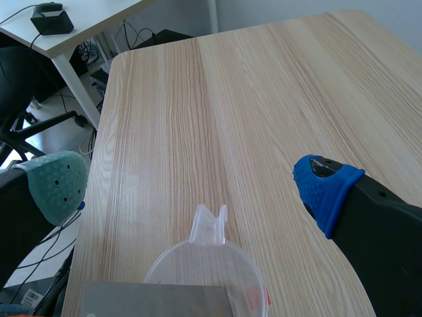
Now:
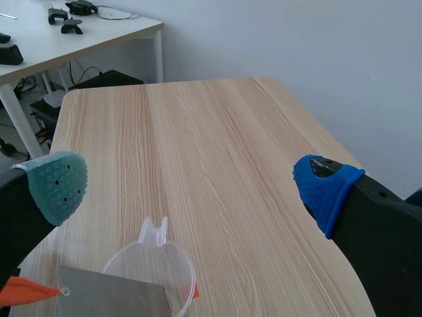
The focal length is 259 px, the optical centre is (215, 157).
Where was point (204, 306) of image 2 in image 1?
out of view
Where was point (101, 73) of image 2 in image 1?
[153, 34]
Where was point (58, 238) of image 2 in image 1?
[108, 220]
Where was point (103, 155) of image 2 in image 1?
[153, 123]
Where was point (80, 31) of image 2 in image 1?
out of view
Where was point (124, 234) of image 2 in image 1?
[177, 217]
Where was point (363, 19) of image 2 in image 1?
out of view
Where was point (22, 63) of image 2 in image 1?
[73, 30]
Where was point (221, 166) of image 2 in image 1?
[293, 130]
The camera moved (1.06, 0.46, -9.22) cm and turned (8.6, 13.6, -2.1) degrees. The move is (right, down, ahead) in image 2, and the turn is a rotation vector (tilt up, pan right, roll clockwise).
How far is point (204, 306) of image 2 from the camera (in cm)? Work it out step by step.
Same point in image 1: out of view, so can't triangulate
Depth by eye: about 31.6 cm
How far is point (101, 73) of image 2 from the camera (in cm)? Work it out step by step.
Same point in image 1: (153, 34)
Lens distortion: small
With the camera's turn undone = (153, 34) rotated by (-8.6, -13.6, 2.1) degrees = (93, 67)
Shift in x = 93 - 101 = -8 px, too small to triangulate
Depth by eye: about 119.1 cm
